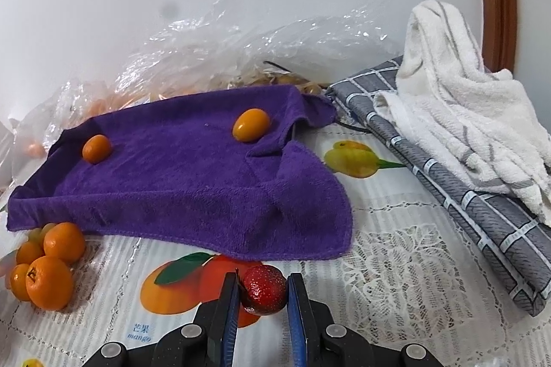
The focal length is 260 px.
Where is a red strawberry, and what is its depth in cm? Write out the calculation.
Position in the image: (263, 294)
Edges: (264, 264), (264, 315)
Size in pixels = 315 - 264 = 51 px
Actual size ≈ 2.2 cm
Distance from the camera = focal length * actual size / size in pixels = 260 * 2.2 / 51 = 11.2 cm
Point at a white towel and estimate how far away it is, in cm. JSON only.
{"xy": [473, 118], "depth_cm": 14.8}
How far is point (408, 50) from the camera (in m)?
0.26
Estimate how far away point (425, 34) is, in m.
0.18
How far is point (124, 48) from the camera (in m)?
0.37
